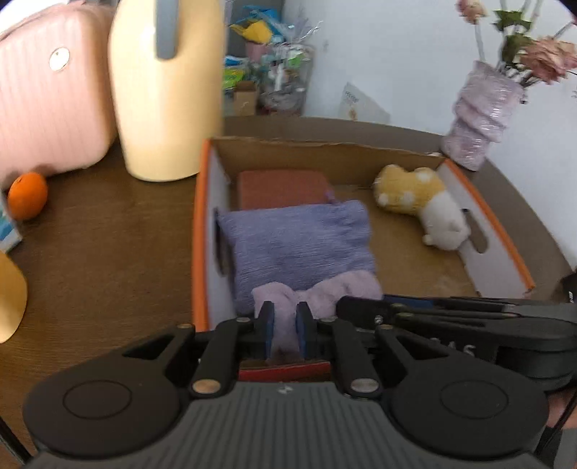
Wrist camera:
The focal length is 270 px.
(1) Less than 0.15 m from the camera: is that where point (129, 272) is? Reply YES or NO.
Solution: NO
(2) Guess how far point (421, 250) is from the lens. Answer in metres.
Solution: 0.297 m
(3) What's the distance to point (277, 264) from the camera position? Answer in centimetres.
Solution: 21.5 cm
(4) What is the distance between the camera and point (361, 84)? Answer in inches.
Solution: 45.6 in
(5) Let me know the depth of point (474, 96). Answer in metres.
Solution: 0.387 m
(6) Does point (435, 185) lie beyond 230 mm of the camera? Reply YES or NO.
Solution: YES
